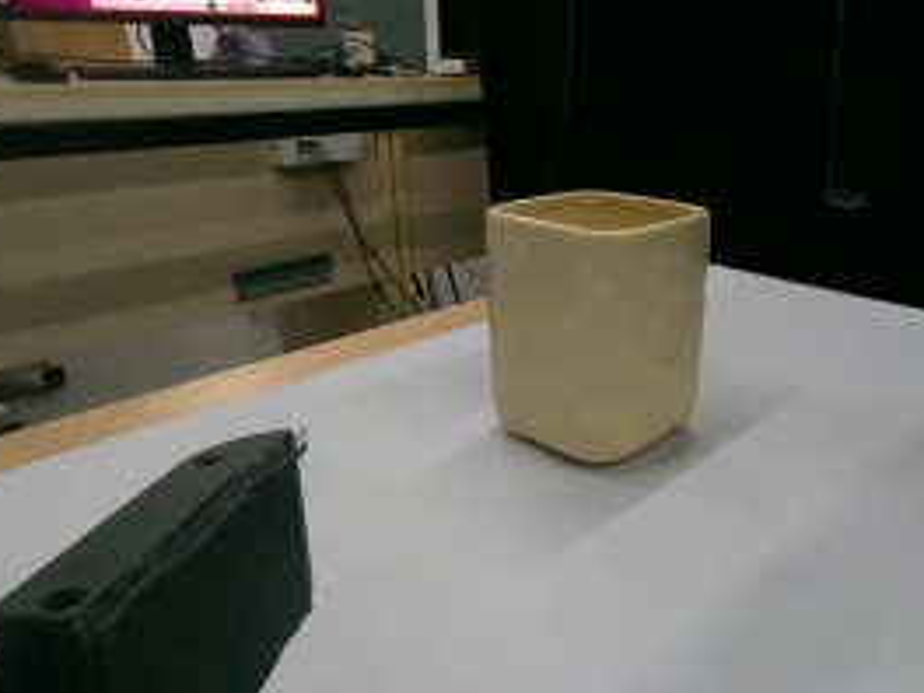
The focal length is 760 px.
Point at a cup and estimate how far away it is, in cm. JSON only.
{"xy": [600, 253], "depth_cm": 30.5}
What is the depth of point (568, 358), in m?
0.33
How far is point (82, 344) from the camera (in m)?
1.31
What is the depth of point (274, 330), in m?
2.30
